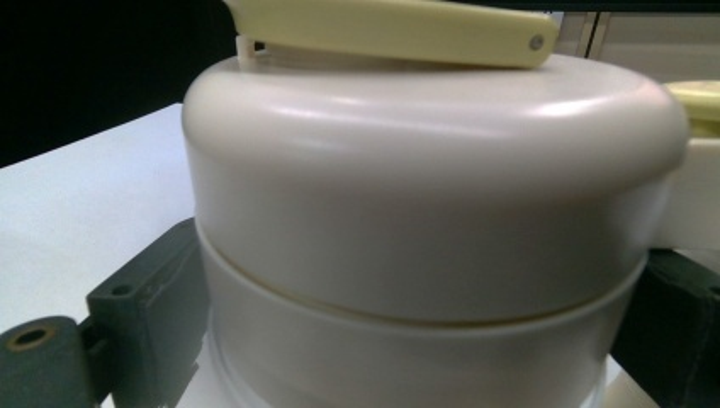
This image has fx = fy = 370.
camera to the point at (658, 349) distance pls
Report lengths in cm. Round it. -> Around 7 cm.
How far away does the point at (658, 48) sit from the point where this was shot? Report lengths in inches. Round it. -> Around 41 in.
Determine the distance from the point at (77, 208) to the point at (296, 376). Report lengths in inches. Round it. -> Around 12 in.
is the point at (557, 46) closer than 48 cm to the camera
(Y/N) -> N.
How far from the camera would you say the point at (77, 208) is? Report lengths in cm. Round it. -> Around 29 cm.
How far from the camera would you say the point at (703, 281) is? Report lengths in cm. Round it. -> Around 6 cm.
